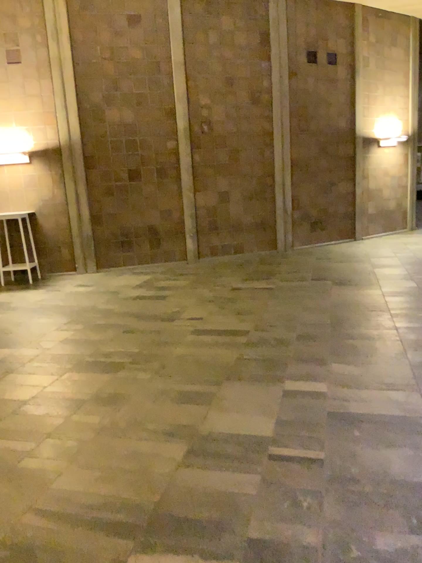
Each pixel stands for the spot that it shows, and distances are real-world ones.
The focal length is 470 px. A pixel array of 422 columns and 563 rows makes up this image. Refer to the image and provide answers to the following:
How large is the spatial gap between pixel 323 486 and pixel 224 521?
52 centimetres

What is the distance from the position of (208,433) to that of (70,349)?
84.6 inches

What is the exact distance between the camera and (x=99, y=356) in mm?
4254

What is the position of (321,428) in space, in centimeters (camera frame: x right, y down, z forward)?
(66, 91, 277)

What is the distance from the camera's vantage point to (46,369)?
13.1ft

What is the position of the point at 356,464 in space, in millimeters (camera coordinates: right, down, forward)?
(754, 974, 2416)

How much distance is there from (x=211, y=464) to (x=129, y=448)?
0.50m

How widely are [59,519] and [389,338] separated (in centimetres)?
312

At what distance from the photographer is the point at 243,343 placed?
4395mm

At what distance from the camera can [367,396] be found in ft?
10.3

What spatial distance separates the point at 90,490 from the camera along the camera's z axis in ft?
7.64

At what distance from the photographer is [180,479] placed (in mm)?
2381

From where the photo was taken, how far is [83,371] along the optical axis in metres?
3.90

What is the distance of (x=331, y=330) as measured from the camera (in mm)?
4531

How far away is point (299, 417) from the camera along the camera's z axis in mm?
2916

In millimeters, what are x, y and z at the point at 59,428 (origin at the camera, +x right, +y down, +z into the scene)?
(-954, 971, 2961)

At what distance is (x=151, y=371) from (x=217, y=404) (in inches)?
33.5
